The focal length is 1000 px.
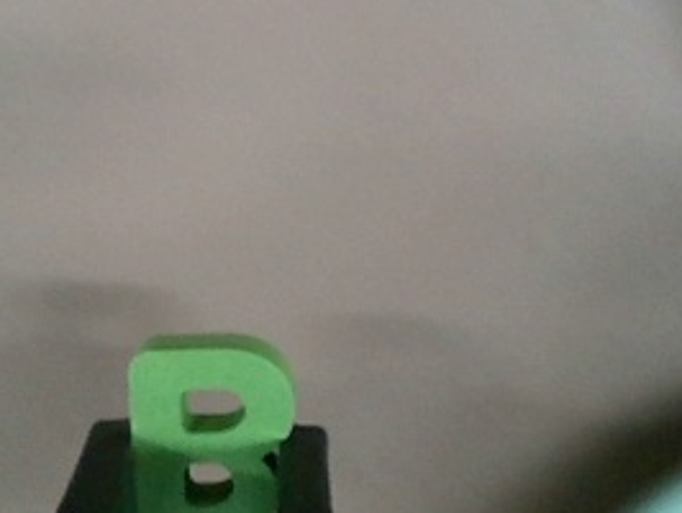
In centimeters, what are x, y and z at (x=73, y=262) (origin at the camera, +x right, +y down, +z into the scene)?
(-5.4, 0.1, 20.0)

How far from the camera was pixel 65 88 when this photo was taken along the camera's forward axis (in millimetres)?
191

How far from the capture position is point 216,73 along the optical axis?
19.2 centimetres

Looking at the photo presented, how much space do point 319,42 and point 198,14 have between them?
0.024m

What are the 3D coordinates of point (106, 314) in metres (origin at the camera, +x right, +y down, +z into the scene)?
(-0.048, 0.012, 0.203)

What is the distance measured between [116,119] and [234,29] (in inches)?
1.16

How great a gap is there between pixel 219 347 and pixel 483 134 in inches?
2.99

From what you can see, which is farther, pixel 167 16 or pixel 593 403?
pixel 593 403

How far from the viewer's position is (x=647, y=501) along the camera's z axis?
221mm

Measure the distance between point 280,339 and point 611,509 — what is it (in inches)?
3.11

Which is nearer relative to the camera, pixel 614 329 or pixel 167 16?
pixel 167 16

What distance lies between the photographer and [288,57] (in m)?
0.192

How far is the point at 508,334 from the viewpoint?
0.686ft

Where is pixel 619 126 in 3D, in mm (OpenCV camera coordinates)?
(55, -26, 200)

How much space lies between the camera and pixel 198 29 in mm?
190

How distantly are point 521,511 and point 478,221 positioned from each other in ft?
0.208

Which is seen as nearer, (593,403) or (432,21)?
(432,21)

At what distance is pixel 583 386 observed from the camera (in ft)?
0.698

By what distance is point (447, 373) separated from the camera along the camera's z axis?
210 millimetres

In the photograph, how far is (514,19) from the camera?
0.193m
